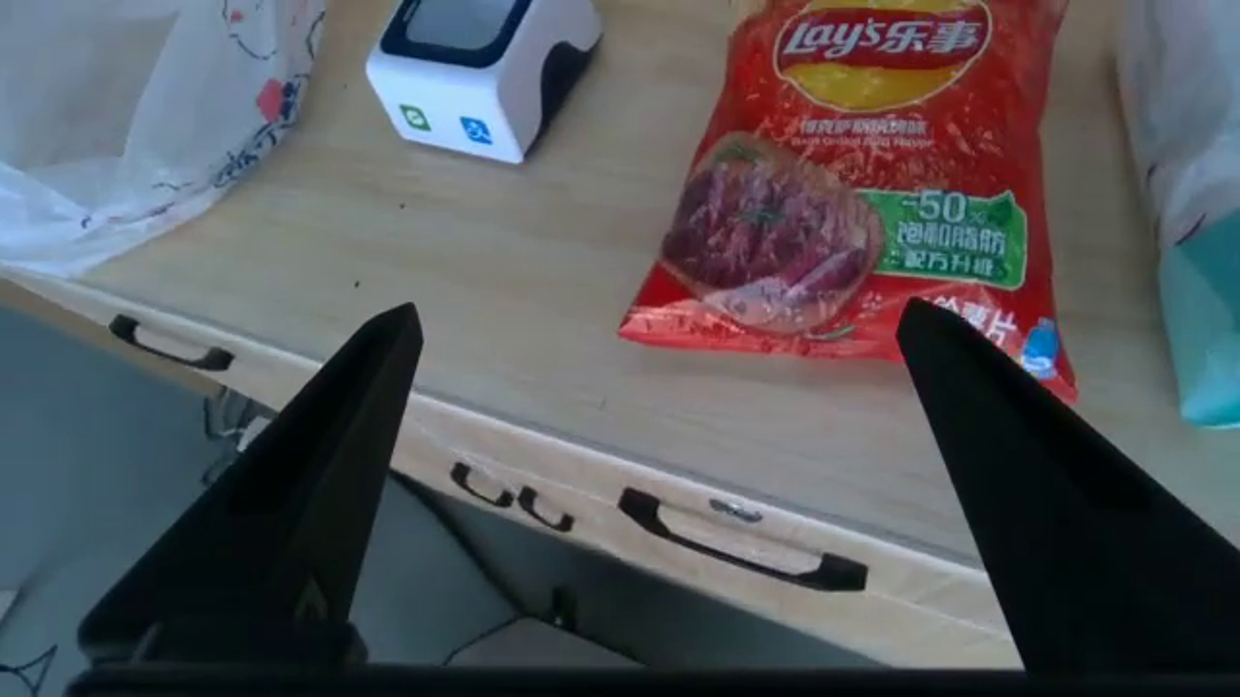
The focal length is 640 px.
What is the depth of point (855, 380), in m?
0.288
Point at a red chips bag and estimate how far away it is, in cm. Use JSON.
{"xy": [851, 175], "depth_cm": 24.9}
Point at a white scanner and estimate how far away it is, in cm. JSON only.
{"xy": [485, 70], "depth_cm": 33.2}
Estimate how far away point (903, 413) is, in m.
0.277
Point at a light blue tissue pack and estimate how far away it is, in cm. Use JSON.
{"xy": [1192, 213], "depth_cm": 23.5}
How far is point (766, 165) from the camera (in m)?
0.260
